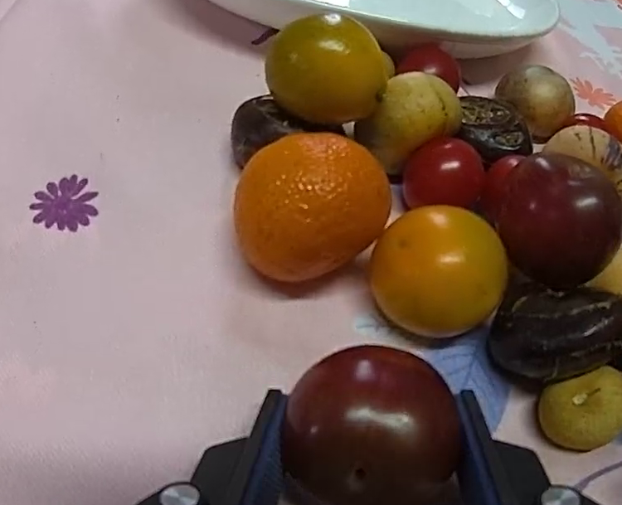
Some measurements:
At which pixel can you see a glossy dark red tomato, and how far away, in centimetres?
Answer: (x=372, y=430), 9.3 centimetres
